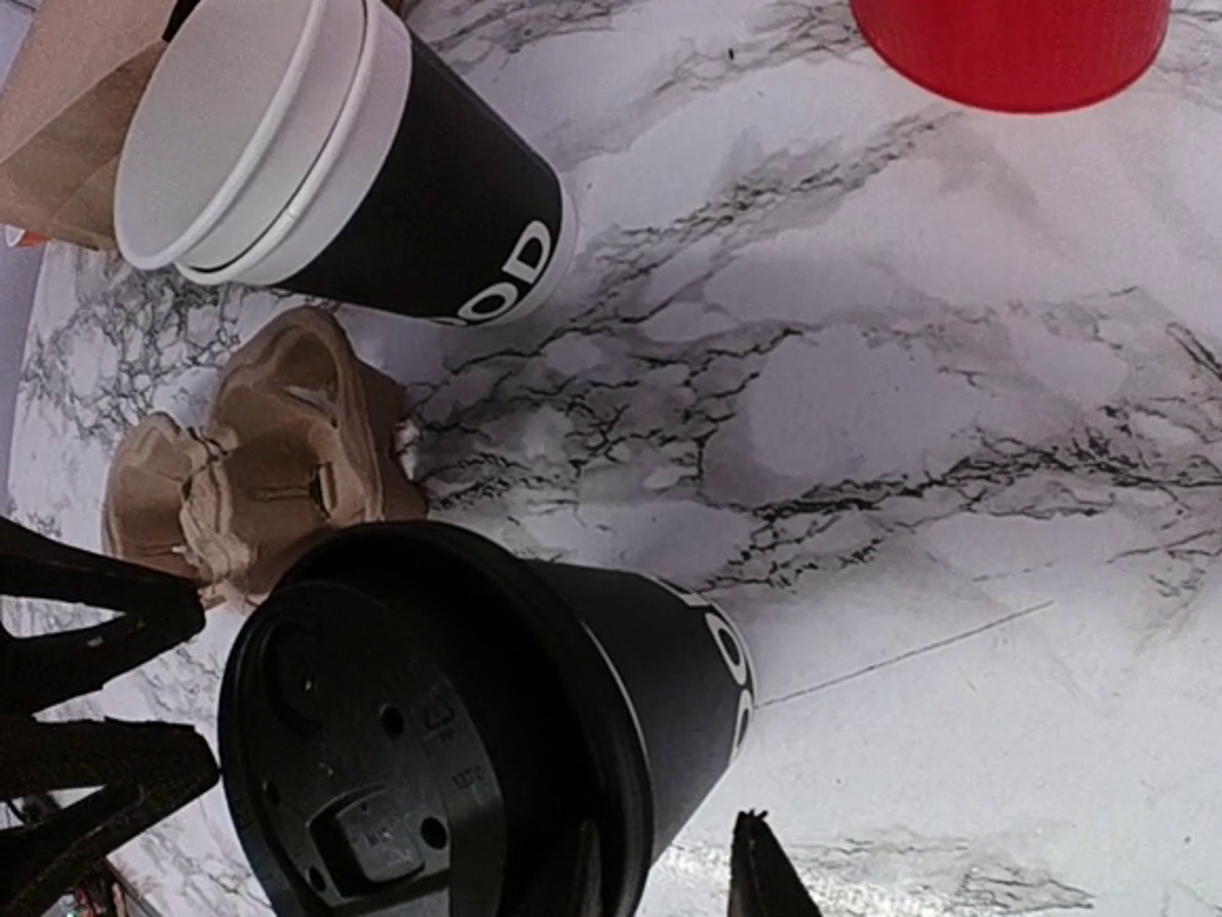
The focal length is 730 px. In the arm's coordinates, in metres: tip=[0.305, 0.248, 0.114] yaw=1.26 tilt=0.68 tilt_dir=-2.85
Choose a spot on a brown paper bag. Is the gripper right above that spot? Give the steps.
Brown paper bag: at (91, 51)
Where the gripper would land: (664, 855)
Gap right in the image: about -0.268 m
Gap up in the image: about 0.258 m
Image right, in the arm's axes = (cos(yaw), sin(yaw)) = (cos(1.26), sin(1.26)) = (0.306, 0.952)
Image up, in the arm's axes = (-sin(yaw), cos(yaw)) = (-0.952, 0.306)
Move = gap right * image right + gap up * image up = -0.268 * (0.306, 0.952) + 0.258 * (-0.952, 0.306) = (-0.328, -0.176) m
New position = tip + move = (0.305, 0.248) + (-0.328, -0.176) = (-0.023, 0.072) m
Length of the move = sqrt((-0.328)^2 + (-0.176)^2) = 0.372 m
Lined up (within 0.02 m)? 0.372 >= 0.02, so no
